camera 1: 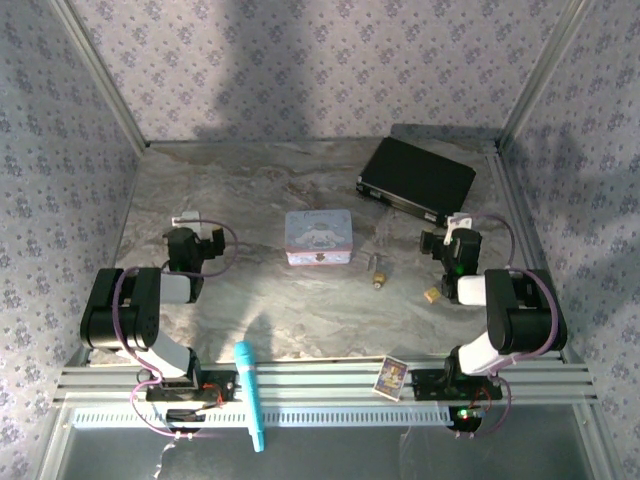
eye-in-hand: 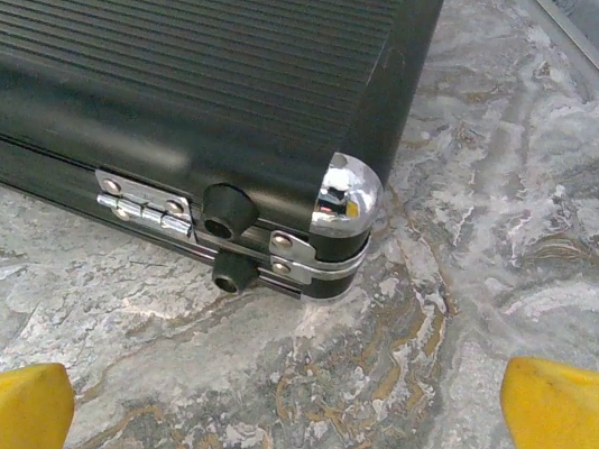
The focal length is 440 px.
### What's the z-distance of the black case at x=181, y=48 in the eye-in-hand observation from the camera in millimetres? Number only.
134

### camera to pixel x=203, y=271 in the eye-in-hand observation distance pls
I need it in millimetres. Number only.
163

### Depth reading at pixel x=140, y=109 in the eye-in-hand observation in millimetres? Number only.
118

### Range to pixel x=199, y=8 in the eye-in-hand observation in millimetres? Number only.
147

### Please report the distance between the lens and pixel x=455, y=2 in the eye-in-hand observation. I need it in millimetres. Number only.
289

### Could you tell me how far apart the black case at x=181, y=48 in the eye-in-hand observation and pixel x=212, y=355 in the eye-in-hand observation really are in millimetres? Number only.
99

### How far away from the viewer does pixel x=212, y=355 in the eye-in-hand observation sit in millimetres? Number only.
146

